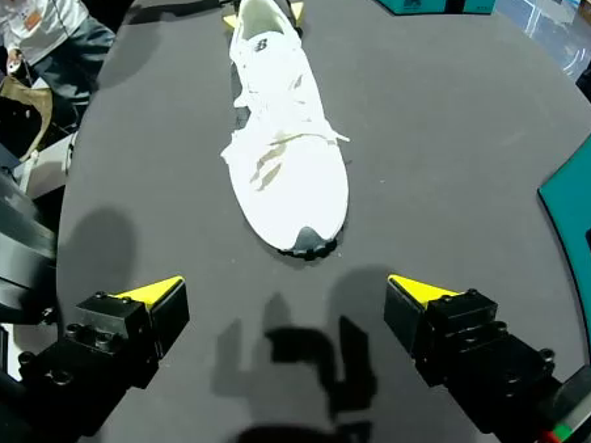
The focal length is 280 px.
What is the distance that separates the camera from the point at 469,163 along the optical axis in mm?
269

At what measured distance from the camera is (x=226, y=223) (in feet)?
0.892

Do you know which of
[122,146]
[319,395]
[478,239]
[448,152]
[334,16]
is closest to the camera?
[319,395]

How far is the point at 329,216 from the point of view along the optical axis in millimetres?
210

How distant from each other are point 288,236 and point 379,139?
162 mm

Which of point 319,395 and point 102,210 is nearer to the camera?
point 319,395

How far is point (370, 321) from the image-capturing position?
0.738 feet

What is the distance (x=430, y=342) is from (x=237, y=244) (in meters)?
0.212

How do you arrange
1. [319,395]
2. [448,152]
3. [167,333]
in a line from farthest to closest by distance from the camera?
[448,152]
[319,395]
[167,333]

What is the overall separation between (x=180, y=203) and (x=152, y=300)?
0.218m

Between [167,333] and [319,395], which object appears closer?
[167,333]

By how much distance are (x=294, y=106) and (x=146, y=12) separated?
2.313 ft

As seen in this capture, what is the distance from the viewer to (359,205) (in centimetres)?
26.6

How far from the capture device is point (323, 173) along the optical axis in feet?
0.691

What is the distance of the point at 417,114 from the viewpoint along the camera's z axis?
30.0cm

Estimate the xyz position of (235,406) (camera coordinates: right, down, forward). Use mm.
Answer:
(-51, 169, 205)

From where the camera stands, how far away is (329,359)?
216 mm

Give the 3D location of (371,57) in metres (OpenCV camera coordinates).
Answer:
(0.116, -0.239, 0.347)

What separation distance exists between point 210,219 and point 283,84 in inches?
5.93

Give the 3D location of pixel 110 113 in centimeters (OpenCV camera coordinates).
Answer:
(-30.8, -16.9, 36.2)

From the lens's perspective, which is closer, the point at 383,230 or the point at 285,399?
the point at 285,399

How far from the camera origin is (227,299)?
24.4 centimetres

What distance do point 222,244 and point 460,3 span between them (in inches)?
25.08
